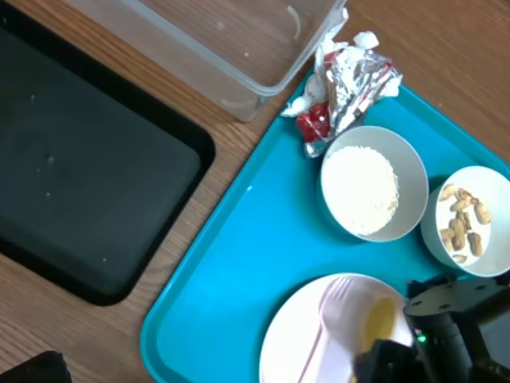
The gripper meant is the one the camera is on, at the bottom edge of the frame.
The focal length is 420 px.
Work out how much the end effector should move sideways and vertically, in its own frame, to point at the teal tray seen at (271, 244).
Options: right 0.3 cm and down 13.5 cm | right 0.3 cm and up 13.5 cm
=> right 0.3 cm and down 13.5 cm
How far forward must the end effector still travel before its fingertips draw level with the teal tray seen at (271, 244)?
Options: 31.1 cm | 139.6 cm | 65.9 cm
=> 31.1 cm
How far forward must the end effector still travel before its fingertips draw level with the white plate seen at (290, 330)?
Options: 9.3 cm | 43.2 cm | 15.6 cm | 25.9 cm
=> 25.9 cm
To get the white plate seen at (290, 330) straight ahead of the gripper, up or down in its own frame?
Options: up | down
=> down
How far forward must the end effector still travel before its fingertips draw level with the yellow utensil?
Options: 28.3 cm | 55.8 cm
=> 28.3 cm
